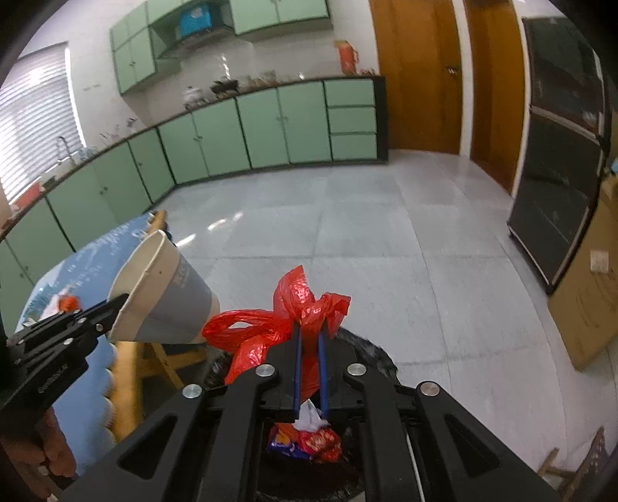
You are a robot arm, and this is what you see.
Q: The point at (151, 287) is how far from the camera (inches)?
A: I'd say 4.5 in.
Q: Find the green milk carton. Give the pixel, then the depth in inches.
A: I can't find the green milk carton in this picture.
Q: Any idea how far the point at (482, 207) is from the point at (253, 78) (inches)?
A: It's about 79.8 in.
Q: Report the depth value at the knotted red plastic bag. Measure in inches.
A: The camera is 4.3 in from the knotted red plastic bag.
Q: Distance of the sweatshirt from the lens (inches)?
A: I can't find the sweatshirt in this picture.
